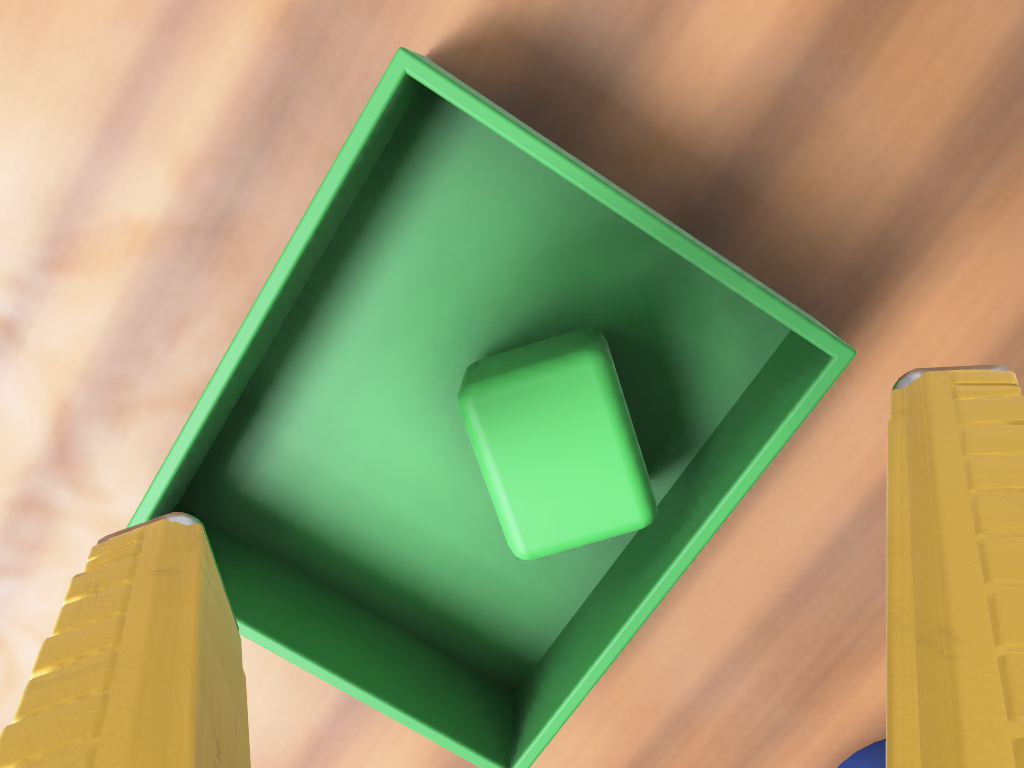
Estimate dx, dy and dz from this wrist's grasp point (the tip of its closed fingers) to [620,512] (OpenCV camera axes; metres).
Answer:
(0.019, 0.007, 0.052)

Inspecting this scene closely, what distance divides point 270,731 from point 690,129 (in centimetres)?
21.2

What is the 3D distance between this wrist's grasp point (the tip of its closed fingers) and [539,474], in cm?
4.9

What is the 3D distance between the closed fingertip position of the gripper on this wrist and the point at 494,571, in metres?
0.094

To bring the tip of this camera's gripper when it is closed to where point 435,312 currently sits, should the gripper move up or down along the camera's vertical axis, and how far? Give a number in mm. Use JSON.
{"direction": "up", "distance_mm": 42}

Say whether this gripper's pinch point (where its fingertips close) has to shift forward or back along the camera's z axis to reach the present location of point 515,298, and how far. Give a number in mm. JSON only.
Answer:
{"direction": "forward", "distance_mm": 66}

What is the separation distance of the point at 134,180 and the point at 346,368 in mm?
71

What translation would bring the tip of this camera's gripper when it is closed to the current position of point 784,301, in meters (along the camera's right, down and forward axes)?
(0.055, -0.042, 0.038)

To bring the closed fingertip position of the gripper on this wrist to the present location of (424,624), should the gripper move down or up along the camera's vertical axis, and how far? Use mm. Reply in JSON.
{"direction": "down", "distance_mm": 45}

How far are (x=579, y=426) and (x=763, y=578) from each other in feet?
0.280

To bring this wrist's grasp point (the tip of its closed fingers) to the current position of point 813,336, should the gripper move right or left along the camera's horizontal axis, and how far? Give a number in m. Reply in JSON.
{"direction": "right", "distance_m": 0.060}

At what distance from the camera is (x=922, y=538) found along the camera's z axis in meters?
0.105

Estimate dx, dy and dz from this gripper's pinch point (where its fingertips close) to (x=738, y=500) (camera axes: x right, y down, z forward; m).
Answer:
(0.046, 0.004, 0.045)

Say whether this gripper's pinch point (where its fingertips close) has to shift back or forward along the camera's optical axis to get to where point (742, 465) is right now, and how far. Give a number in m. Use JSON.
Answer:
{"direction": "forward", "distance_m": 0.046}

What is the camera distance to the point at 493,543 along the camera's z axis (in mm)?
253

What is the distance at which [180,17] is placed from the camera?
0.220 metres

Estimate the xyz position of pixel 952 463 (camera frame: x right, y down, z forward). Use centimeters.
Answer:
(5.7, 1.0, 11.8)

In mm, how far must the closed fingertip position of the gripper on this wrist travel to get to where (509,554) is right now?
90

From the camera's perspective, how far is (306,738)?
0.916 feet

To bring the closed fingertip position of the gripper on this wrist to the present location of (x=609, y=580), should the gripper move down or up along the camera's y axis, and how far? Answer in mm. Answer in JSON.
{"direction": "down", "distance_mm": 30}
